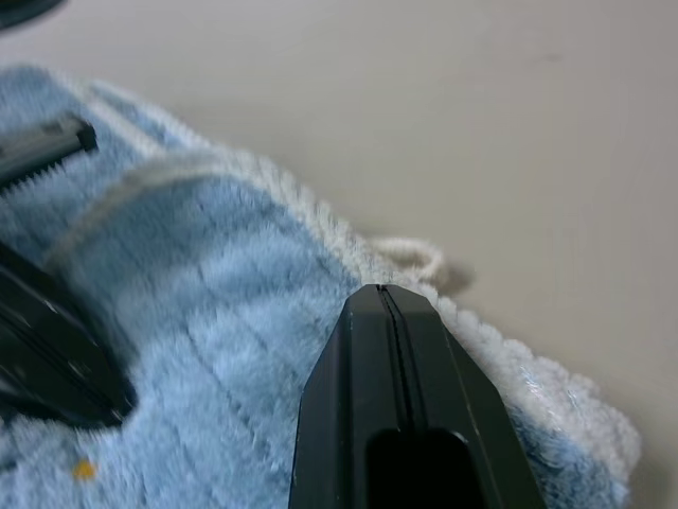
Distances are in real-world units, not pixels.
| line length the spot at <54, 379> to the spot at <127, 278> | 2.9 centimeters |
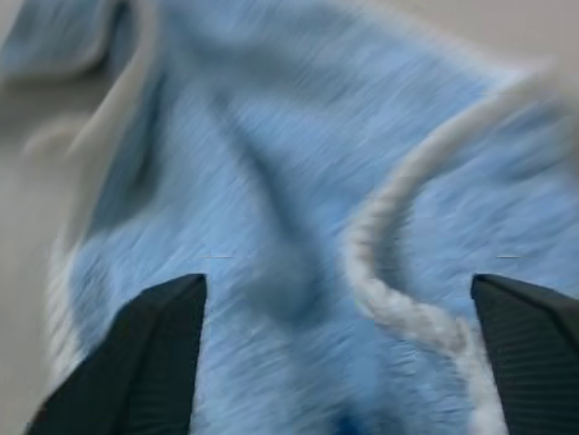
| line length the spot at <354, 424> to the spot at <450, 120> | 9.8 centimeters |
